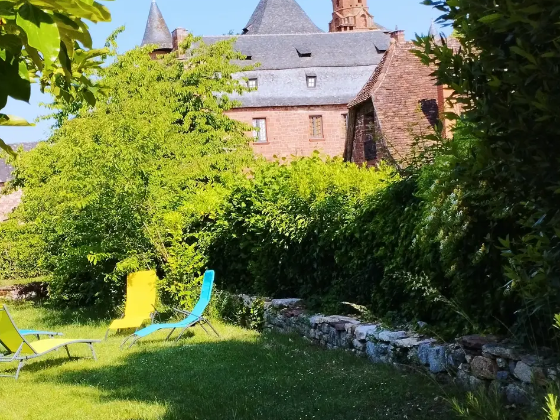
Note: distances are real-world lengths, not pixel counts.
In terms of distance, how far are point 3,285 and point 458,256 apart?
18.7 meters

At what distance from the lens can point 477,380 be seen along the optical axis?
6.34m

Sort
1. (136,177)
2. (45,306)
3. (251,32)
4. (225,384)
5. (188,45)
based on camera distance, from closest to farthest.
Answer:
(225,384) → (136,177) → (45,306) → (188,45) → (251,32)

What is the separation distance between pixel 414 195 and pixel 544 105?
439 centimetres

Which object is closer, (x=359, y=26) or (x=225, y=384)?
(x=225, y=384)

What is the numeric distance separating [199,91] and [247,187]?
19.1m

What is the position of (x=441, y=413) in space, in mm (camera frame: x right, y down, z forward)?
(1180, 1504, 6248)

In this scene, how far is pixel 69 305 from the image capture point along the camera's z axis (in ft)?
57.6

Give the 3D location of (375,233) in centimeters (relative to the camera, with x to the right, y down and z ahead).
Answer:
(106, 26, 949)

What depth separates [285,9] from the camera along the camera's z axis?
69201 millimetres

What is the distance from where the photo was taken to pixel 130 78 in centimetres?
2637

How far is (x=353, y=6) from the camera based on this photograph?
259ft

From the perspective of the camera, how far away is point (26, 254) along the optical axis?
20.4m

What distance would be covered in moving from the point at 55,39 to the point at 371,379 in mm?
6443

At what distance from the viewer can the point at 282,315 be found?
11.5 metres

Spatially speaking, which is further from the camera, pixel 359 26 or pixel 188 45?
pixel 359 26

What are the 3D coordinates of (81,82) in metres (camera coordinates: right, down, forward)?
(-0.78, -0.50, 3.19)

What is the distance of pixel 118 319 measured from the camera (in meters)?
13.4

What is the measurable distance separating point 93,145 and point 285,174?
3824 mm

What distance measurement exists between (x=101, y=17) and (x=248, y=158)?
1106 inches

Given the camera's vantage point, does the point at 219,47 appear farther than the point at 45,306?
Yes

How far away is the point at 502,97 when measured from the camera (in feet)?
14.5

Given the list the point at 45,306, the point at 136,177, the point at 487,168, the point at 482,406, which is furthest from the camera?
the point at 45,306
